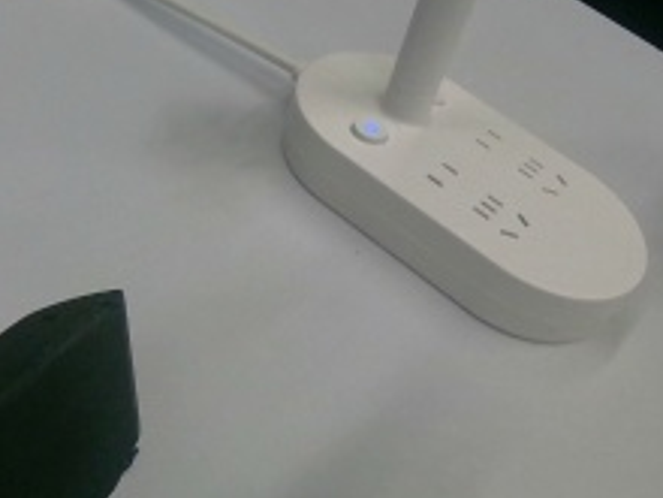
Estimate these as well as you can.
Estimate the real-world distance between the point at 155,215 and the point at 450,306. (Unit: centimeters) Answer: 12.5 centimeters
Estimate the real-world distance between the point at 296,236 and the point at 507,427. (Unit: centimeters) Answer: 11.4 centimeters
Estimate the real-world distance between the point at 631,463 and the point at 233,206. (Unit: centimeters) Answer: 18.9 centimeters
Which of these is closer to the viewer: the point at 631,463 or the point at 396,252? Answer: The point at 631,463
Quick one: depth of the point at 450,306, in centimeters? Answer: 27.0 centimeters
